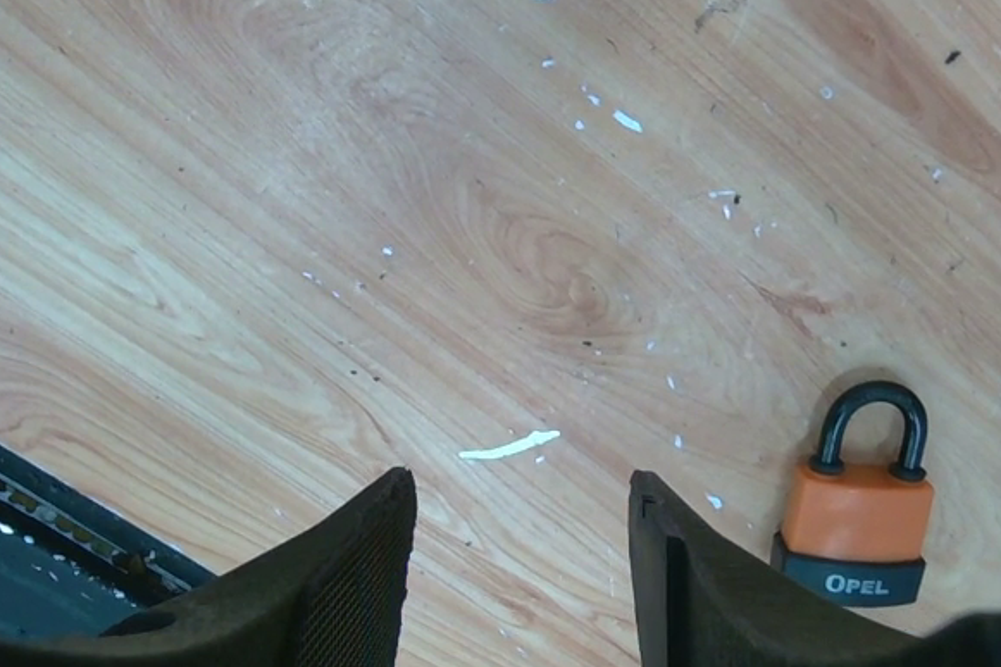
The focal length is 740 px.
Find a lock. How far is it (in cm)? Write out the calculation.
Position in the image: (857, 516)
Opposite edges: (796, 472), (929, 512)
Span in the image = sqrt((929 - 796)**2 + (512 - 472)**2) = 139 px
True span ~ 4.3 cm
Depth = focal length * true span / span in the image = 740 * 4.3 / 139 = 22.9 cm
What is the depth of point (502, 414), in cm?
24.1
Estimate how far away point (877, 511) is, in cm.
22.8
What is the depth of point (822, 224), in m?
0.21
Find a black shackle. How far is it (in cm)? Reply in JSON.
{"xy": [872, 392], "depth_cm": 22.4}
